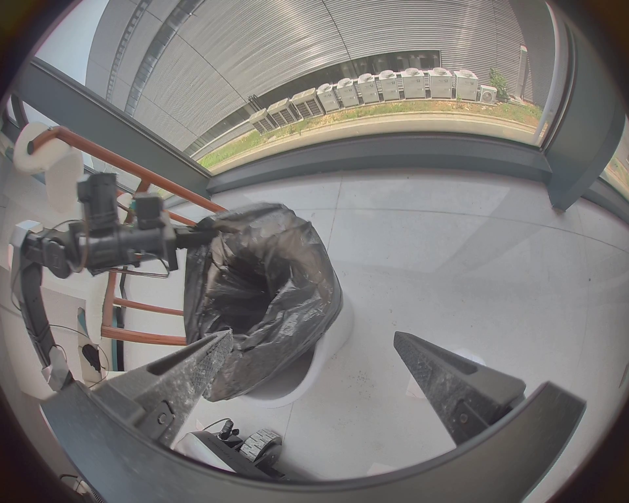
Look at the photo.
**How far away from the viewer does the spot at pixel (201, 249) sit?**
~23.6 centimeters

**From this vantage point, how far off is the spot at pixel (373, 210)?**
~42.9 centimeters

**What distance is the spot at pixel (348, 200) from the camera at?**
~47.0 centimeters

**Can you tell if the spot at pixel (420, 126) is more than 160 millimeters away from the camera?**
yes

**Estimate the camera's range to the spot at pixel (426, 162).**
~37.0 centimeters

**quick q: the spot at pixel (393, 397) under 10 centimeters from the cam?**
no

